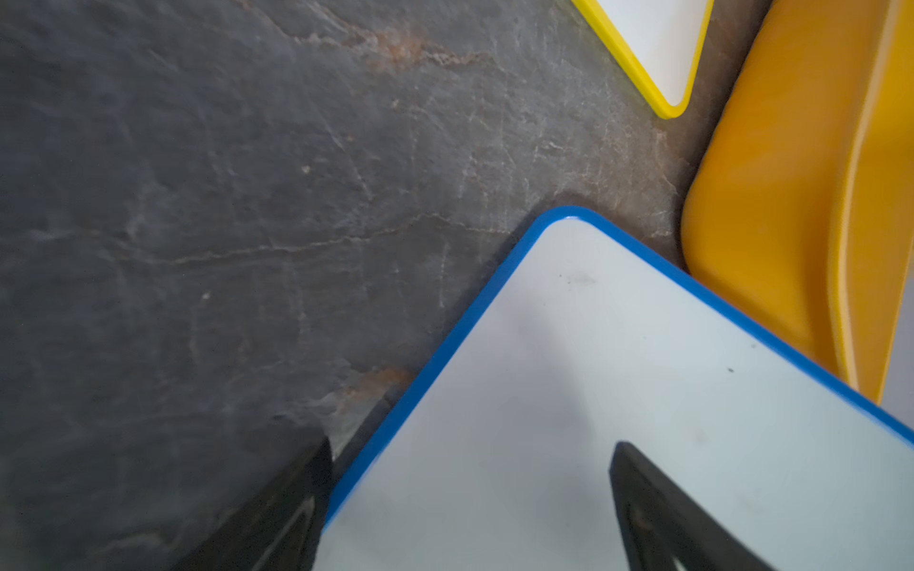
Operator: How far left/right must the TCP travel to sit in line with the yellow-rimmed whiteboard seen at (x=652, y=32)? Give it in centimeters.
Robot: 9.8 cm to the right.
Operator: Which direction, up or down in its own view, must the hand go to point right at the yellow-rimmed whiteboard?
Robot: Up.
Operator: What tool-frame translation puts the tip on the yellow board seen at (x=668, y=110)? Give it in centimeters.
Robot: 11.3 cm to the right, 8.7 cm up, 13.4 cm forward.
Operator: Along the approach axis only, how far from the fingertips to the yellow-rimmed whiteboard? Give it in centimeters.
Robot: Roughly 13.8 cm.
